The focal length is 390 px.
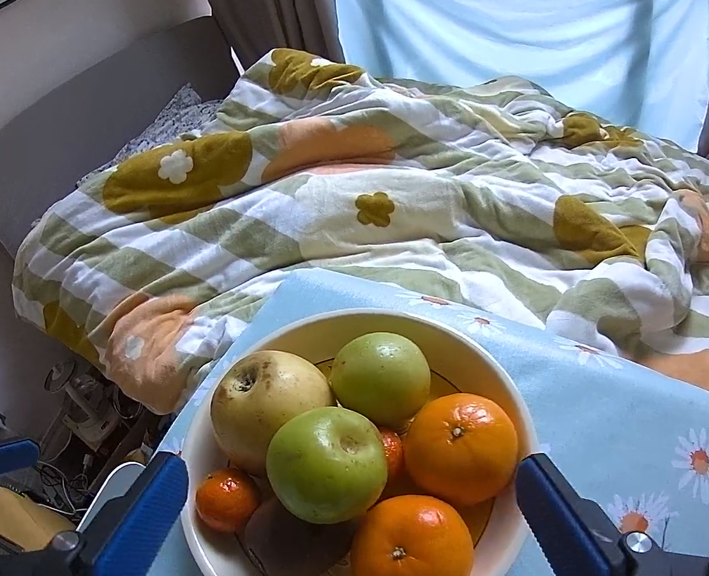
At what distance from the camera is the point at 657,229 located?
0.51 m

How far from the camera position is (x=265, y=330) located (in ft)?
0.99

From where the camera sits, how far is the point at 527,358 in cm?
24.9

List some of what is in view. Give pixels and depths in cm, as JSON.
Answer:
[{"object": "green apple", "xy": [326, 465], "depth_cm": 14.3}, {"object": "cream bowl", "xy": [500, 371], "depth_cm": 20.7}, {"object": "table", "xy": [634, 421], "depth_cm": 20.1}, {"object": "yellowish apple", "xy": [264, 402], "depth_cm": 18.2}, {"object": "small mandarin", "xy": [226, 499], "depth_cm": 17.2}, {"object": "brown kiwi", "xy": [293, 539], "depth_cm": 15.5}]

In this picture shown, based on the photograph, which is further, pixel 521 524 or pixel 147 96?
pixel 147 96

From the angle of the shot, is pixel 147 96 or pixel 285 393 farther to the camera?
pixel 147 96

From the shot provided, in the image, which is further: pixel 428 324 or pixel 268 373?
pixel 428 324

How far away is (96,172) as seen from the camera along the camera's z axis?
3.067 feet

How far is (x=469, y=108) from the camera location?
785 mm

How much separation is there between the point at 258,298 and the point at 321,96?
52.8cm

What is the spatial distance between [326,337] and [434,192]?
0.45m

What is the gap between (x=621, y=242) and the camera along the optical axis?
51.0cm

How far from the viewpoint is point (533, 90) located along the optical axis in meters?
0.96

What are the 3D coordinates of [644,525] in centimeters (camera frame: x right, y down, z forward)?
(17.7, 13.2, 15.3)

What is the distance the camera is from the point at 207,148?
74.1 cm

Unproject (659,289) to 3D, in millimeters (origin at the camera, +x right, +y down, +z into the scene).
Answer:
(389, -15, 391)

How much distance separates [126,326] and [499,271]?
62.3 cm

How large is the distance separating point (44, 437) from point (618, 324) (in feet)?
4.99
